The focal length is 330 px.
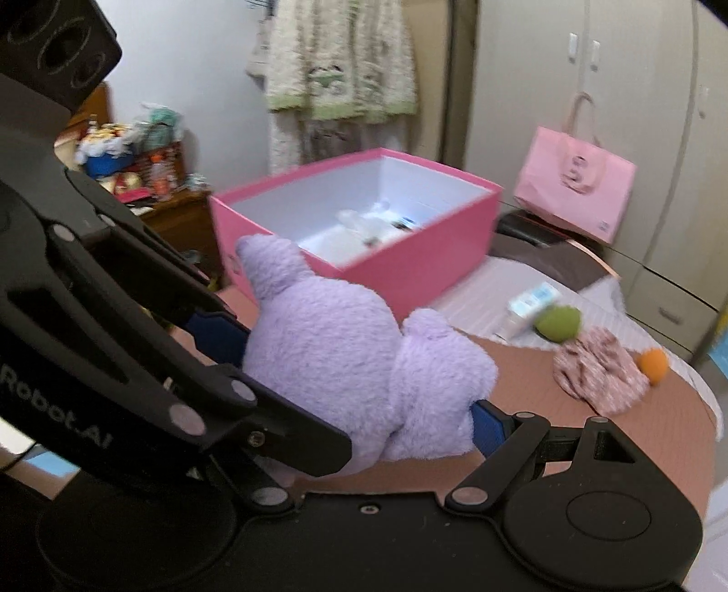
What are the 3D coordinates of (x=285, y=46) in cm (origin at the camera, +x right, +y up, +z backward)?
(-25.2, 83.9, -75.3)

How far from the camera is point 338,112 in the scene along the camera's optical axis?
95.8 centimetres

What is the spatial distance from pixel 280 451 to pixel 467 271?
37.8 cm

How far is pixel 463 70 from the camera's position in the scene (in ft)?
3.198

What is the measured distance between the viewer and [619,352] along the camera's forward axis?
277 mm

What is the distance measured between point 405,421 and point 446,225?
0.779 ft

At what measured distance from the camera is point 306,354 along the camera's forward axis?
10.4 cm

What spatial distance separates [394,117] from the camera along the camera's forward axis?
1.155 meters

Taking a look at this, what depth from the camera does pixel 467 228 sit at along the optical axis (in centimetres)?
35.0

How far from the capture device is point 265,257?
4.44 inches

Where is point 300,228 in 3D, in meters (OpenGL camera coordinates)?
(-0.092, 0.128, -0.443)

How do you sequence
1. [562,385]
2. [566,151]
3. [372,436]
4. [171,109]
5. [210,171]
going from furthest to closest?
[210,171] → [171,109] → [566,151] → [562,385] → [372,436]

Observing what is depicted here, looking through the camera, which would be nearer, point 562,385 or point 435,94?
point 562,385

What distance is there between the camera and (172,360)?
0.060 meters

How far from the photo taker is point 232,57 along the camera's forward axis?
1.096 meters

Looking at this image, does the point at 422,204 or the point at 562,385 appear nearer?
the point at 562,385

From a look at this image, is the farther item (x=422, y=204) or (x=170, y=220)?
(x=170, y=220)

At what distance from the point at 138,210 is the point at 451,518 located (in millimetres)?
1294

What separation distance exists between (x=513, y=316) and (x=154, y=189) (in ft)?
4.115

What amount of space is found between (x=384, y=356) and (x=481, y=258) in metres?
0.373

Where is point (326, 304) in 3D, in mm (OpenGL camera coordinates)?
(-14, 6, -110)

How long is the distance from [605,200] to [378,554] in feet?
3.267

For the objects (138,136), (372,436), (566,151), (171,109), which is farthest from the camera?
(171,109)
